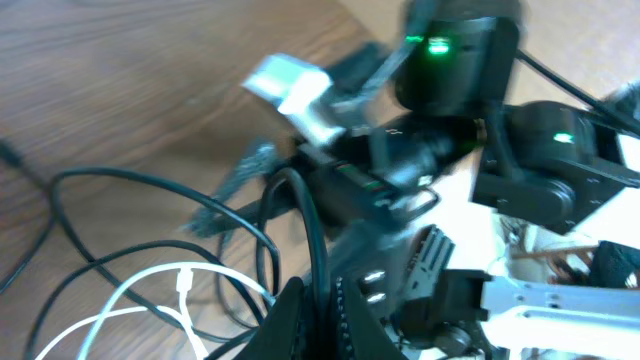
* **distance between the surface at (615, 293) and the surface at (13, 79):** 68.5 centimetres
* **distance between the surface at (459, 261) and the surface at (394, 331):** 24.2 centimetres
* **distance between the surface at (90, 146) and the surface at (278, 189):** 29.7 centimetres
* **the surface at (278, 189) depth value:** 24.0 centimetres
